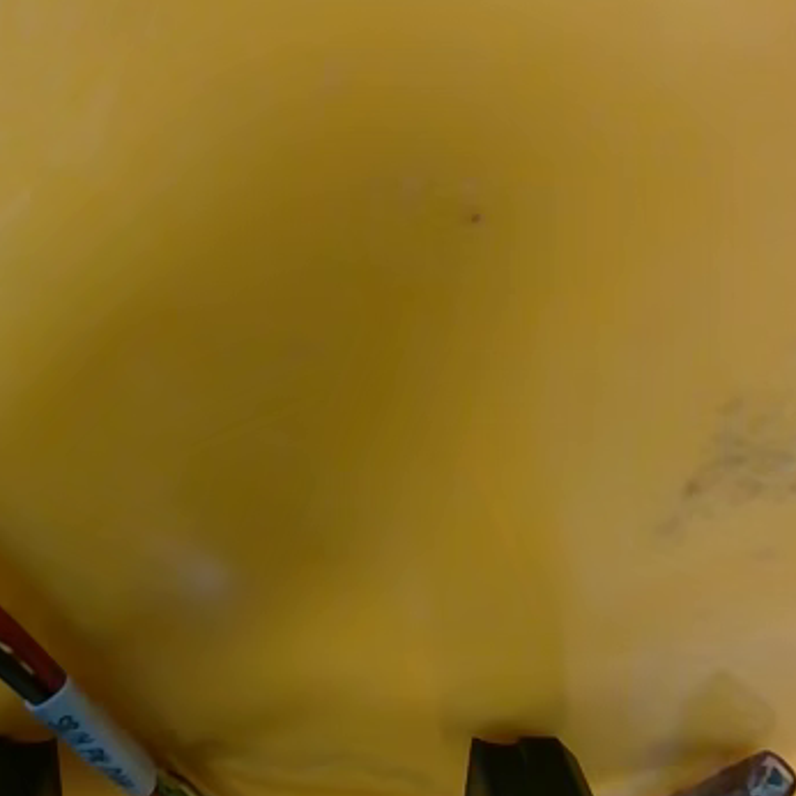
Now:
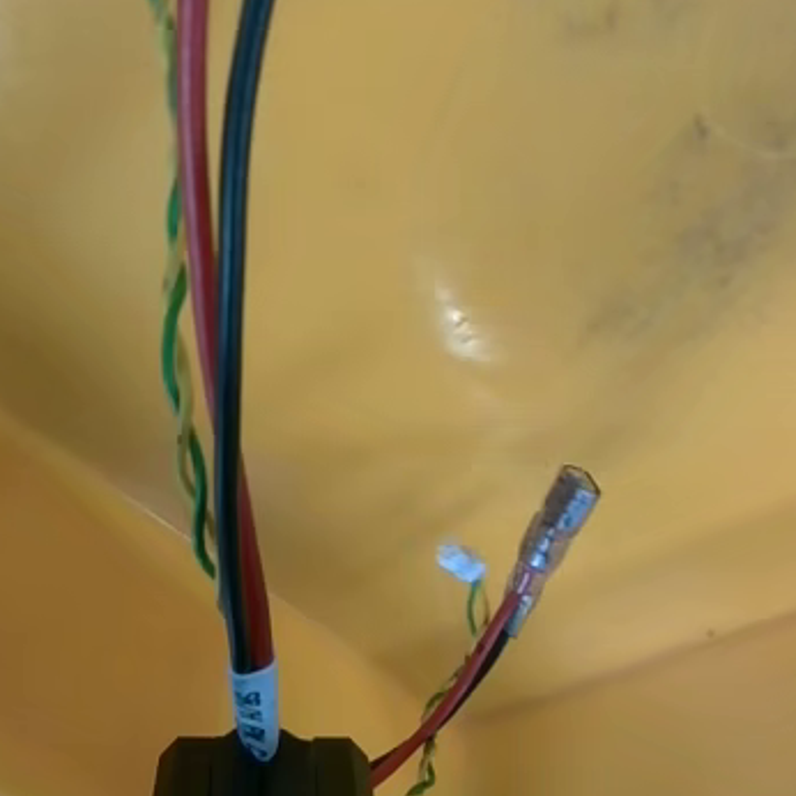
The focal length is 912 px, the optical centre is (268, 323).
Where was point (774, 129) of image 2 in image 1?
out of view
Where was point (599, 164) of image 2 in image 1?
[667, 131]
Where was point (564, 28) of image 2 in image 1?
out of view
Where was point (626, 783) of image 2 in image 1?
out of view
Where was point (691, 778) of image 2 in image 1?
out of view
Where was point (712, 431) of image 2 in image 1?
out of view
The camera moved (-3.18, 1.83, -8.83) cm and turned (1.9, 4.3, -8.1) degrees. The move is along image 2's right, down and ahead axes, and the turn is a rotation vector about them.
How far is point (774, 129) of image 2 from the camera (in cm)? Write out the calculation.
Same point in image 1: out of view, so can't triangulate
Estimated depth ≈ 13.0 cm
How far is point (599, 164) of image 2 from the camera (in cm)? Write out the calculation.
Same point in image 1: (667, 131)
Lens distortion: small
Without the rotation = (667, 131) rotated by (-1.9, -4.3, 8.1) degrees = (606, 219)
Disparity in y = 219 - 164 = 55 px
Pixels from centre = 219 - 323 = -104 px
Depth = (focal length · move down - pixels from centre · move ahead) / disparity = (912 · 1.83 - (-104) · (-8.83)) / 55 = (1668.96 - 918.32) / 55 = 750.64 / 55 = 13.6 cm
